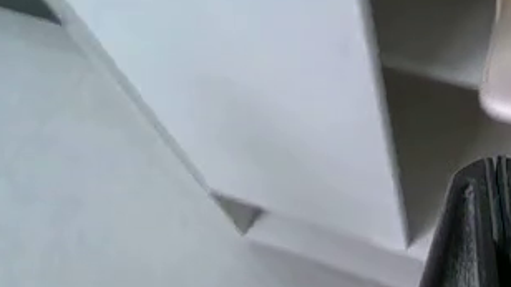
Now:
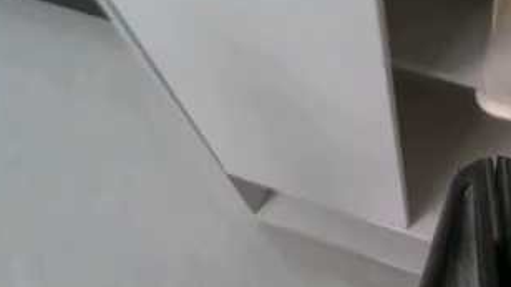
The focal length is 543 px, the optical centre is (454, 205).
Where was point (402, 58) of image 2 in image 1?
[394, 55]
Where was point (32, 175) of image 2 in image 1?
[9, 196]
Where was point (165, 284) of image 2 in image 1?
out of view
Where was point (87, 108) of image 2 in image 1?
[68, 125]
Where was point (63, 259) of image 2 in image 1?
[39, 286]
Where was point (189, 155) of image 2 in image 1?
[174, 171]
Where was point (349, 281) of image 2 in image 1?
out of view
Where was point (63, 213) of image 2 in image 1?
[40, 236]
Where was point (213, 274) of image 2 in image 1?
out of view
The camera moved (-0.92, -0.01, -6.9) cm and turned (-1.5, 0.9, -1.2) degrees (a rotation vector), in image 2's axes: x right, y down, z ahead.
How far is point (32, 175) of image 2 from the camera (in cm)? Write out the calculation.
Same point in image 1: (9, 196)
Lens distortion: small
Without the rotation = (9, 196) rotated by (1.5, -0.9, 1.2) degrees = (-5, 172)
Disparity in x = -5 - 32 = -37 px
Pixels from centre = -5 - 454 = -459 px
Depth = (focal length * move right - pixels from centre * move ahead) / disparity = (543 * (-0.92) - (-459) * (-6.9)) / (-37) = (-499.56 - 3167.1) / (-37) = -3666.66 / (-37) = 99.1 cm
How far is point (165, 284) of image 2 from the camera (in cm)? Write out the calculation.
Same point in image 1: out of view, so can't triangulate
Depth by eye: about 87.9 cm
